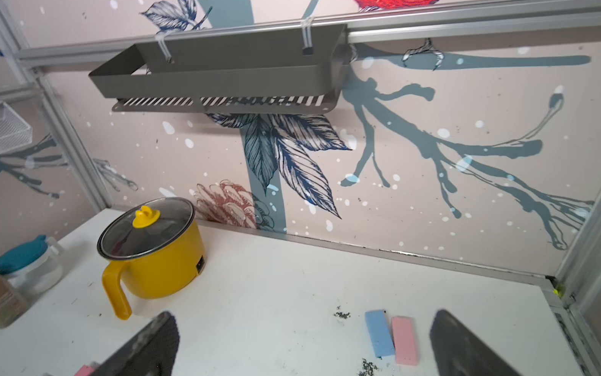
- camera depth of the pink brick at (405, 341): 40 cm.
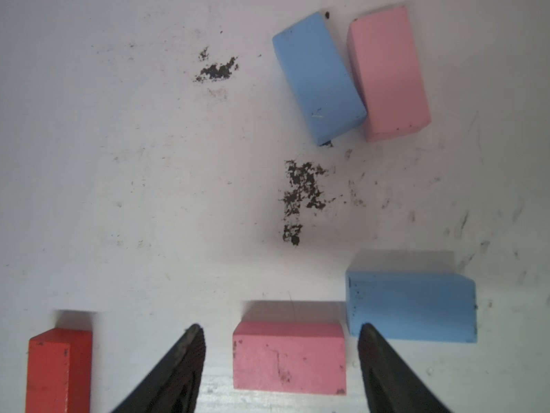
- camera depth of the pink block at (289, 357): 12 cm.
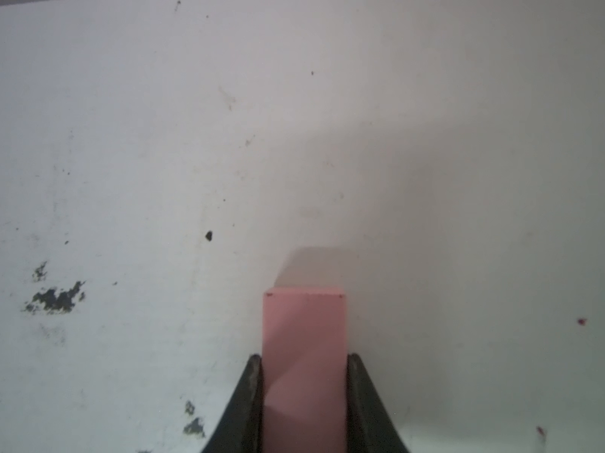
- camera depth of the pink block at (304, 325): 9 cm.
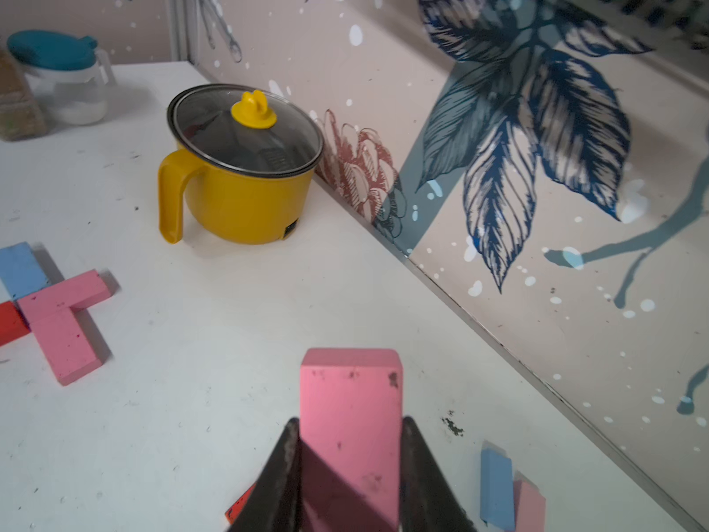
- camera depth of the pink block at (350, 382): 8 cm.
